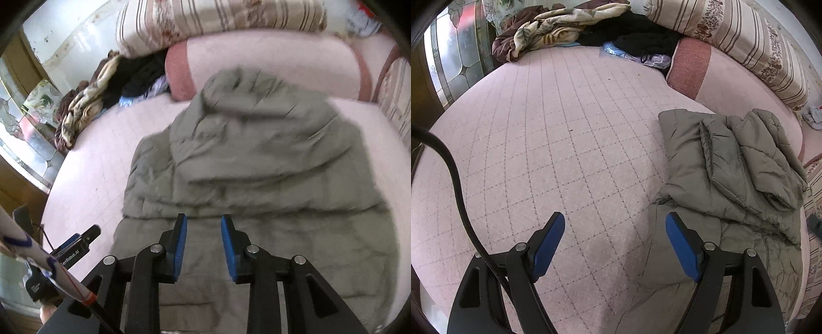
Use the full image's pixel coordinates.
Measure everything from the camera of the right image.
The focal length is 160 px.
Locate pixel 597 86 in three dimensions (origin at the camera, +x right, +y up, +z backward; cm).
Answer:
(-4.0, 19.2, -32.0)

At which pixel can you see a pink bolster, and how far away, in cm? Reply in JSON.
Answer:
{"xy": [719, 77], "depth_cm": 36.1}

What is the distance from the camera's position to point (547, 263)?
72 millimetres

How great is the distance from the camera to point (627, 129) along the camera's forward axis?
26.5cm

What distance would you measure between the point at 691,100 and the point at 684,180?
1.215 ft

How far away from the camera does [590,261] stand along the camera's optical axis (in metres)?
0.150

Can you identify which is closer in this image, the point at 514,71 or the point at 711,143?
the point at 711,143

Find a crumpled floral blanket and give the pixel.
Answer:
(554, 28)

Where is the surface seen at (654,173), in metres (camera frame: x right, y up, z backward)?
(0.056, -0.002, -0.230)

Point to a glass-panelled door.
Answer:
(455,57)

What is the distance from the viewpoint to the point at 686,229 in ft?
0.293

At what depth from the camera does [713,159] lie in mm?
180

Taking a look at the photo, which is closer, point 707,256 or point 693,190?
point 707,256

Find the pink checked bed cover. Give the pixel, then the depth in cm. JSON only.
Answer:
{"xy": [554, 133], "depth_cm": 23.0}

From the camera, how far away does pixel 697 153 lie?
19.6cm

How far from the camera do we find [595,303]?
124 mm

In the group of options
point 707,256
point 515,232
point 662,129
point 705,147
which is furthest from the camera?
point 662,129

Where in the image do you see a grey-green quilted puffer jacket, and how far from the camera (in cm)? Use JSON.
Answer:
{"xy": [732, 169], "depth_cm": 17.1}

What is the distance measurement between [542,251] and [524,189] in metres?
0.130

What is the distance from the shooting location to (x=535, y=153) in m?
0.205

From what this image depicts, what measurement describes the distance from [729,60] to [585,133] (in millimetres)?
554

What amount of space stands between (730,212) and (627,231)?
0.142 m

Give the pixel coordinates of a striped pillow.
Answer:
(745,43)
